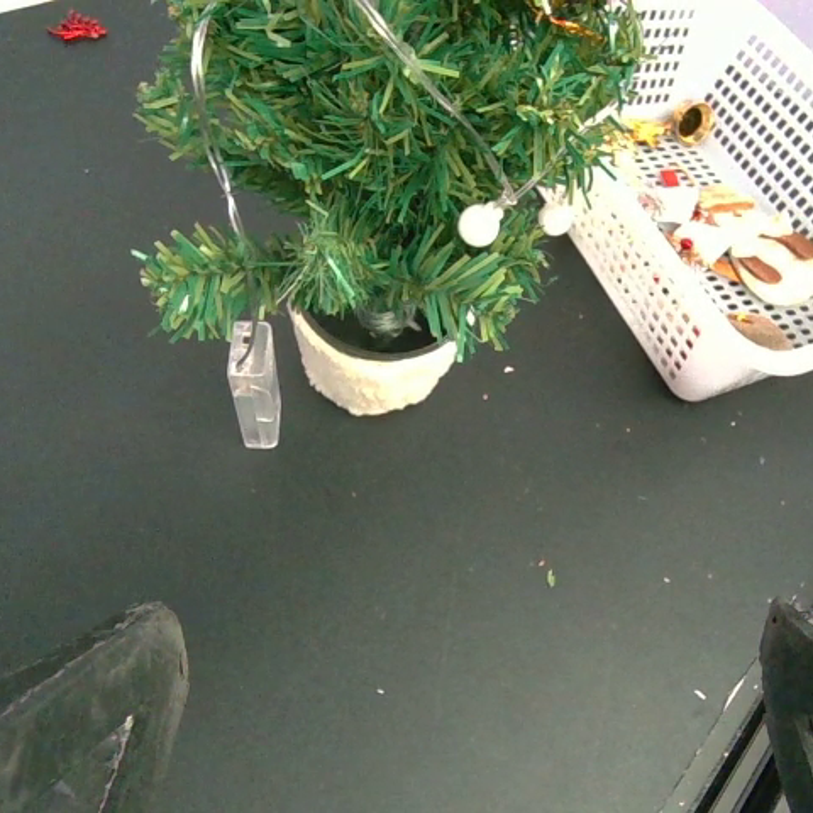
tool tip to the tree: 183 mm
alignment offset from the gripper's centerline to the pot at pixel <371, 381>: left by 58 mm / down by 67 mm
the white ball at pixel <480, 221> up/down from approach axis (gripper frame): up by 29 mm
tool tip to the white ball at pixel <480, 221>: 178 mm
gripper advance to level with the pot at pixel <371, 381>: 254 mm
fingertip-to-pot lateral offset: left by 58 mm
